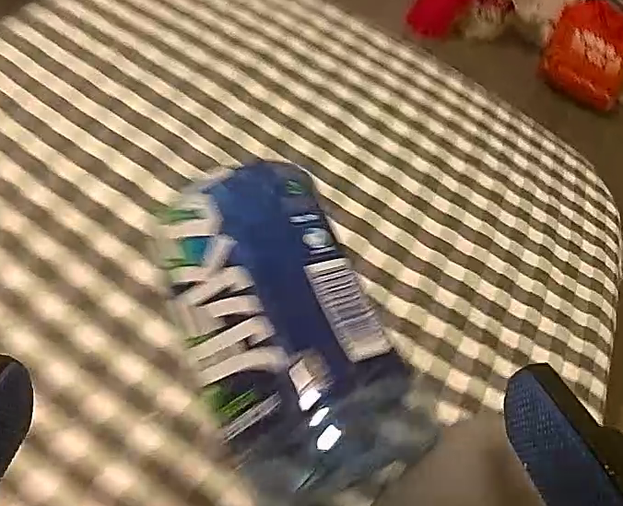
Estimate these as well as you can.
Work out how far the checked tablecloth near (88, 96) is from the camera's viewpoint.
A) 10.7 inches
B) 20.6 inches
A

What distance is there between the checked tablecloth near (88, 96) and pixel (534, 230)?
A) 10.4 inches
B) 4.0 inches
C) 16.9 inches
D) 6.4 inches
A

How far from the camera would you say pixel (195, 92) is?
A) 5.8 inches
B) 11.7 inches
B

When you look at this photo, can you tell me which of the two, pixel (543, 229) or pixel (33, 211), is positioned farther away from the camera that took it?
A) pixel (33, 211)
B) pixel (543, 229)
B

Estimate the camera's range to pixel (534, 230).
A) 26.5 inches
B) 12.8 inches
B

